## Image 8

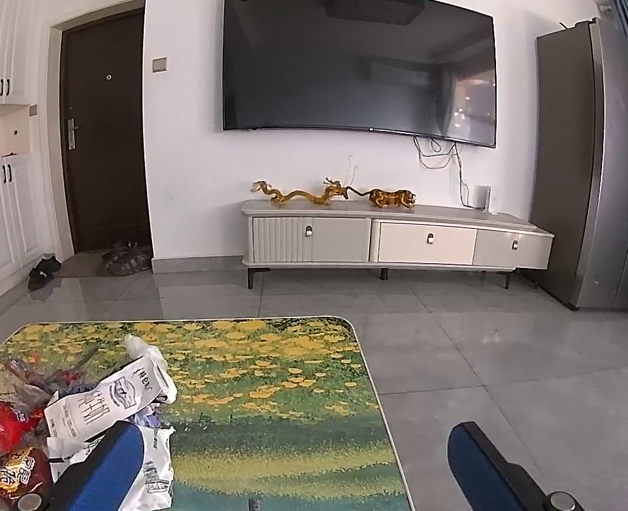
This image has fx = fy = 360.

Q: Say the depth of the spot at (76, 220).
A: approximately 2.50 m
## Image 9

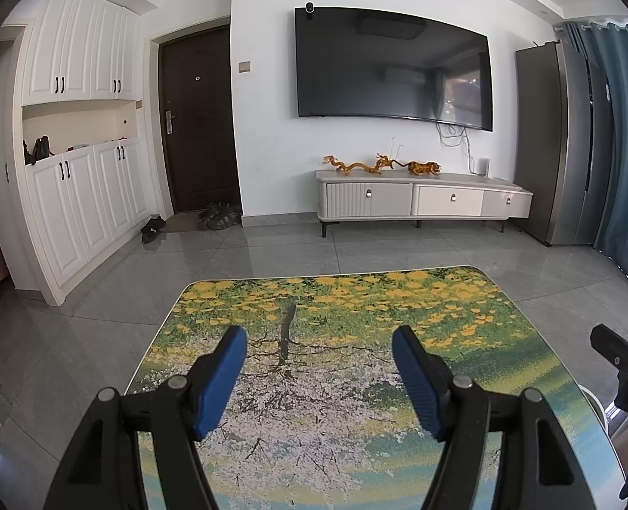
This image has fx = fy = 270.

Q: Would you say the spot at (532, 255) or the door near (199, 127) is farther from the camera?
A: the door near (199, 127)
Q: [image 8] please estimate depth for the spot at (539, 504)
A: approximately 0.06 m
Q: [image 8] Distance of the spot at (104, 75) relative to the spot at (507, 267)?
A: approximately 3.08 m
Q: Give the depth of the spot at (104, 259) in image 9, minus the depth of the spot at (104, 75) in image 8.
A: -0.58 m
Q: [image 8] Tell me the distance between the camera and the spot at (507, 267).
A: approximately 1.93 m
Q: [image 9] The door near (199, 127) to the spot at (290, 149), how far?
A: approximately 1.15 m
